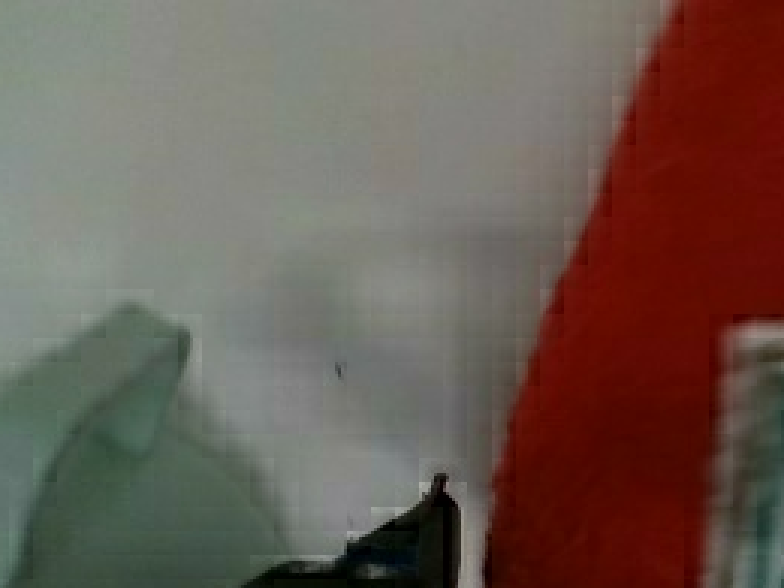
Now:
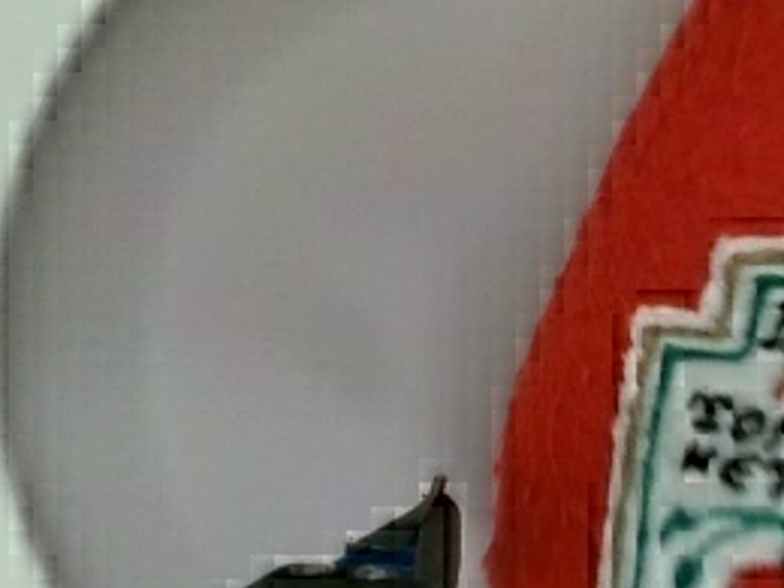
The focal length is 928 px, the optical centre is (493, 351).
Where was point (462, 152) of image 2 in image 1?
out of view
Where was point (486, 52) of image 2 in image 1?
out of view
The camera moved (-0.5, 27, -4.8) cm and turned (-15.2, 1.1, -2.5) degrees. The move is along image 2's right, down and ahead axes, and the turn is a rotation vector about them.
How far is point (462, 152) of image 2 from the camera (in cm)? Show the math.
In image 1: out of view, so can't triangulate
Depth ≈ 20.7 cm
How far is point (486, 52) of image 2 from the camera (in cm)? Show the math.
In image 1: out of view, so can't triangulate
Depth ≈ 20.8 cm
